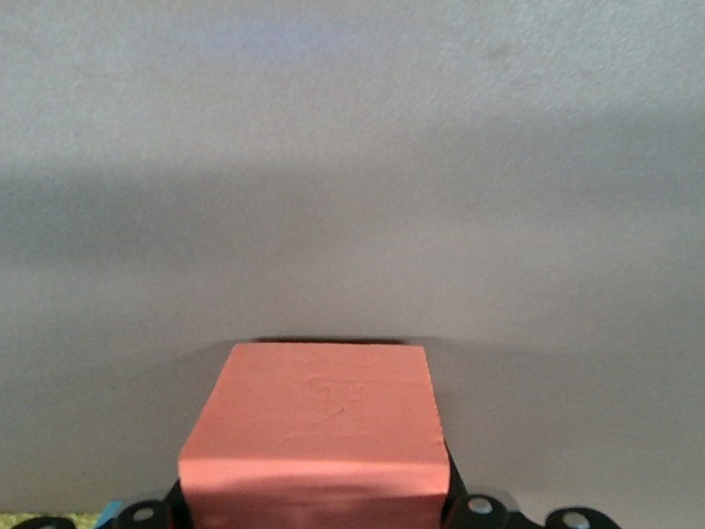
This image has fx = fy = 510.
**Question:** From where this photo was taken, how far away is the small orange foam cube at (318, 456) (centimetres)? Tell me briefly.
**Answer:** 11.2 centimetres from the camera.

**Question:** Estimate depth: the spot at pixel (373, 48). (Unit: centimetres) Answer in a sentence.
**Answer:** I'd estimate 15.2 centimetres.

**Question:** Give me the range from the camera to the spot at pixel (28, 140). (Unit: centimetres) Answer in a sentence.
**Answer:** It's roughly 15.9 centimetres from the lens.

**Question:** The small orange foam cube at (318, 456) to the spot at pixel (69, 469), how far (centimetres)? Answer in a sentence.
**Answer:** That's roughly 13.4 centimetres.

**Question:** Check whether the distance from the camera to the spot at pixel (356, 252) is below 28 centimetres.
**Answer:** Yes

